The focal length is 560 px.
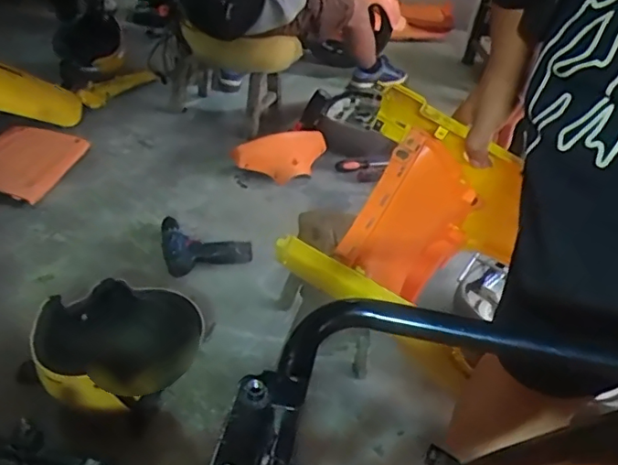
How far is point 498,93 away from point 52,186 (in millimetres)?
1271

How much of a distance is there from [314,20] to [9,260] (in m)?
1.11

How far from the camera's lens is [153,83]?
7.036ft

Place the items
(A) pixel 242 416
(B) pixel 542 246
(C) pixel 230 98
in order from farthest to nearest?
(C) pixel 230 98 > (B) pixel 542 246 > (A) pixel 242 416

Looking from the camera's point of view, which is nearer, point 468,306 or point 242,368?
point 242,368

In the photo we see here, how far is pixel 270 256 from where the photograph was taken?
1303 millimetres

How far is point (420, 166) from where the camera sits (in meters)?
0.75

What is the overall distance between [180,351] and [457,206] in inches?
22.70

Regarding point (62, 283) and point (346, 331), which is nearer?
point (346, 331)

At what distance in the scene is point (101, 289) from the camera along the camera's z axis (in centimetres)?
96.2

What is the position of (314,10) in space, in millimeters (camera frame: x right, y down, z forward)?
(19, -695, 1754)

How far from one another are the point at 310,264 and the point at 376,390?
466 millimetres

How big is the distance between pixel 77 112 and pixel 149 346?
1164 mm

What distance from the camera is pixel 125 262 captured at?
4.439ft

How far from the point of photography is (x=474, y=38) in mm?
2605

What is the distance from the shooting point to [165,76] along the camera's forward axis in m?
1.71

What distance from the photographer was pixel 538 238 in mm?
480

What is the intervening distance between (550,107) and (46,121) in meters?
1.67

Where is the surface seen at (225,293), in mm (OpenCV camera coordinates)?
(-181, 132, 1214)

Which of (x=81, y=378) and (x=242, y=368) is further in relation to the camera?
(x=242, y=368)

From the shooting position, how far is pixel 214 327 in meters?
1.11

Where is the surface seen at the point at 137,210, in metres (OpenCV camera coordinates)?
(-0.427, -0.056, 1.394)

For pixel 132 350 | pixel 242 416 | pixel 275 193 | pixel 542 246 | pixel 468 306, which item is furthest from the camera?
pixel 275 193
